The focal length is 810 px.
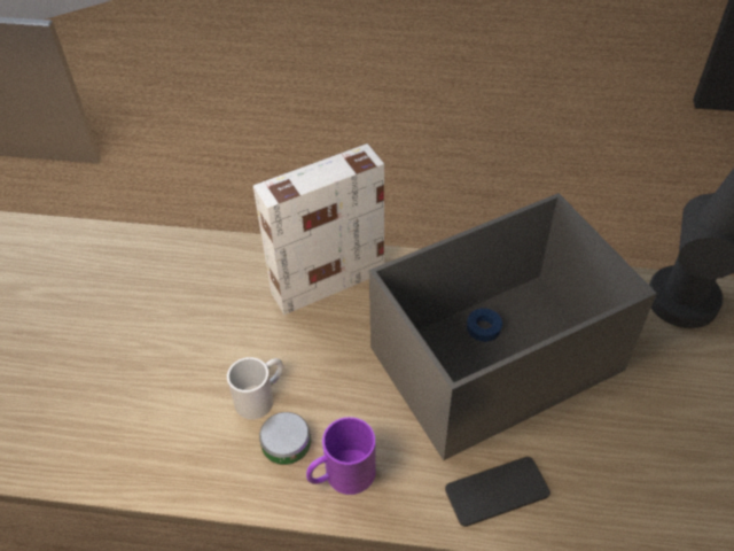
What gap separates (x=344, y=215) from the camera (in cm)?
143.0

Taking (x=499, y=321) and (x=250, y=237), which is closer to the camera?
(x=499, y=321)

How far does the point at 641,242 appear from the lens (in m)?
2.760

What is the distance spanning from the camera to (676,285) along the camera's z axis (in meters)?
1.484

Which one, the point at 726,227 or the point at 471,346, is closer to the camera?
the point at 726,227

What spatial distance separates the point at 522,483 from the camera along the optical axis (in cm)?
130.4

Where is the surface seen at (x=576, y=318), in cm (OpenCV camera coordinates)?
(39.5, 8.1, 152.3)

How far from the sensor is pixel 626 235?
2.782m

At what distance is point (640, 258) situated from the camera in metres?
2.713

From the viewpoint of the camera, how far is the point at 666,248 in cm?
274.1

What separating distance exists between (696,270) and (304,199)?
2.262ft

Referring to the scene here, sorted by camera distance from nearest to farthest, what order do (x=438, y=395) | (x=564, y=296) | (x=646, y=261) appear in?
1. (x=438, y=395)
2. (x=564, y=296)
3. (x=646, y=261)

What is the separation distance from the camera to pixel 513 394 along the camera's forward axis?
4.227 feet

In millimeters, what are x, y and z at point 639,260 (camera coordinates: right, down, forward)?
(913, -52, 2710)

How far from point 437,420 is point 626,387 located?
37.4cm

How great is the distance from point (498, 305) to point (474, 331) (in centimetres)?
9.3

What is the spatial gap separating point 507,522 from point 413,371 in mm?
278
